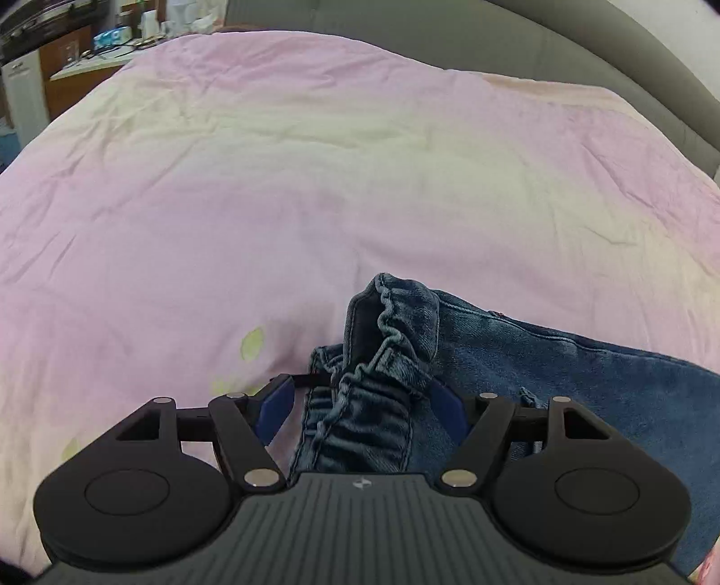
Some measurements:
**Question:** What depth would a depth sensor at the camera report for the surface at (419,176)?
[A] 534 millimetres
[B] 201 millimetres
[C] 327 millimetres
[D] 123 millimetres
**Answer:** C

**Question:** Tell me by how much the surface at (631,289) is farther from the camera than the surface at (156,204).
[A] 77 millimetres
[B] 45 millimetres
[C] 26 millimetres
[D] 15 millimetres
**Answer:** A

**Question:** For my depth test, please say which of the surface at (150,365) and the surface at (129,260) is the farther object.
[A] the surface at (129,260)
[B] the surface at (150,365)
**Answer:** A

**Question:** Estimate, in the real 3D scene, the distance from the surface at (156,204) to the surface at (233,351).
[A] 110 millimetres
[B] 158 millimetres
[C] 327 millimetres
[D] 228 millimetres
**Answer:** B

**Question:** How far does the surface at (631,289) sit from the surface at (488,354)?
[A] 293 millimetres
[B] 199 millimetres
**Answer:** A

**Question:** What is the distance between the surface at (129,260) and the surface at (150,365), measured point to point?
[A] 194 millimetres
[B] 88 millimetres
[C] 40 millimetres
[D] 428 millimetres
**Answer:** B

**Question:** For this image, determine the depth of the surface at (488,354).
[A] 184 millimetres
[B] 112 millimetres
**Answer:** A

